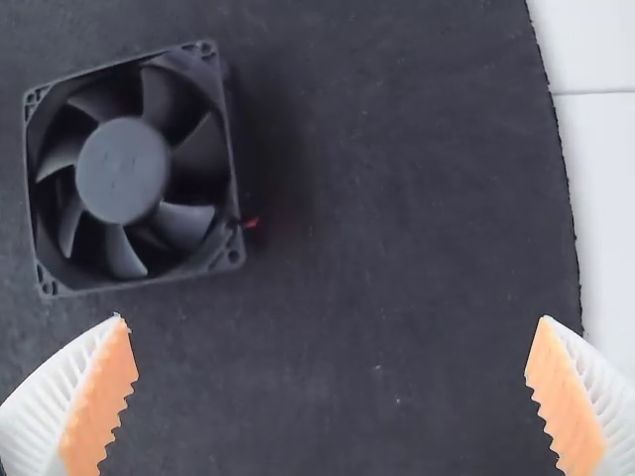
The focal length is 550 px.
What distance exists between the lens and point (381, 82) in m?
0.24

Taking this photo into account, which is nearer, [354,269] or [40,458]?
[40,458]

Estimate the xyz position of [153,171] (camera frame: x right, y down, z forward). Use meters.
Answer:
(-0.067, -0.031, 0.202)

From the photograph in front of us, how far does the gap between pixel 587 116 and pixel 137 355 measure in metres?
0.26

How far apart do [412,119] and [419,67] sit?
0.03 metres

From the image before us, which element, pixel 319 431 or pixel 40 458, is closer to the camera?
pixel 40 458

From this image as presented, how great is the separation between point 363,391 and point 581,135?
0.17 meters

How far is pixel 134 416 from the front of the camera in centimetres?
23.9

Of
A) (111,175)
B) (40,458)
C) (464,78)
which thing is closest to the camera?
(40,458)

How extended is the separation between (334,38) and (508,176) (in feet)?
0.34

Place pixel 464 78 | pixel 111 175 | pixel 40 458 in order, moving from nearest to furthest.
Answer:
pixel 40 458
pixel 111 175
pixel 464 78

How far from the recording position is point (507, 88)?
0.784 feet

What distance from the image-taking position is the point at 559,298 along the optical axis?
0.24m

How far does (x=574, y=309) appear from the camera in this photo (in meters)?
0.24

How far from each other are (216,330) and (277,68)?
121mm

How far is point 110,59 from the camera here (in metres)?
0.23

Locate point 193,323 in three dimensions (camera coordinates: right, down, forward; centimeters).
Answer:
(-5.9, 3.3, 23.8)

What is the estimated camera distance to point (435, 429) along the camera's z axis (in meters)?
0.24

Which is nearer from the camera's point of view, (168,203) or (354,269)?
(168,203)

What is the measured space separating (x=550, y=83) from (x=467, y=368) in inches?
6.01

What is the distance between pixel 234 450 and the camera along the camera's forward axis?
24.1cm

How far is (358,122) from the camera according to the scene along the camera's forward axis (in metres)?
0.24

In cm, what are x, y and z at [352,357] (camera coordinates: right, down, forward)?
(1.2, 4.8, 24.0)
